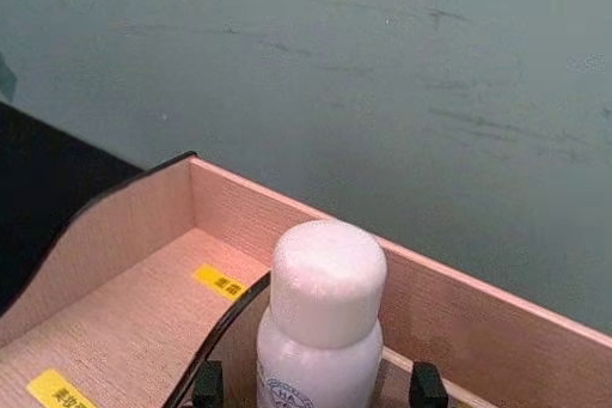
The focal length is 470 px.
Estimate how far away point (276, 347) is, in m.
0.153
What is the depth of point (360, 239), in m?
0.146
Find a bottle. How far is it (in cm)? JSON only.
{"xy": [318, 342], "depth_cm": 14.4}
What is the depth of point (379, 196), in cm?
37.9
